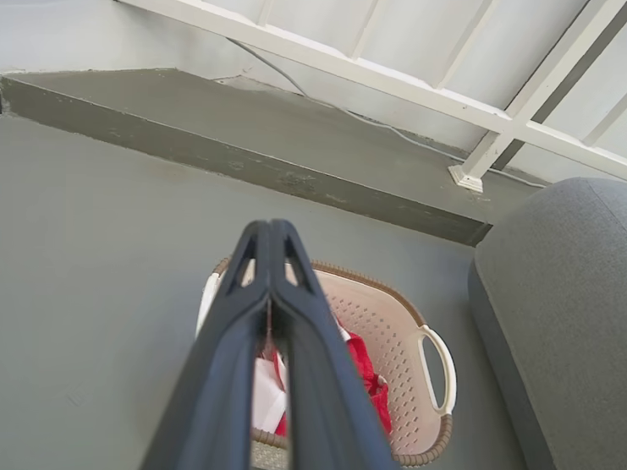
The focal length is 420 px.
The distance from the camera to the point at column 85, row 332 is 0.488 metres.
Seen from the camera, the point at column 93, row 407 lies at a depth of 0.439 metres.
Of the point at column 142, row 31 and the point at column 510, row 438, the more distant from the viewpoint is the point at column 142, row 31.
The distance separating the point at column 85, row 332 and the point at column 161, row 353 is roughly 0.099 metres.
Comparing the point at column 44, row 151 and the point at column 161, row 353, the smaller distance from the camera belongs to the point at column 161, row 353.
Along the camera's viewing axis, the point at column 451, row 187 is 0.991 metres out.
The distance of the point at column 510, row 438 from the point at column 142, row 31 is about 0.955 metres.
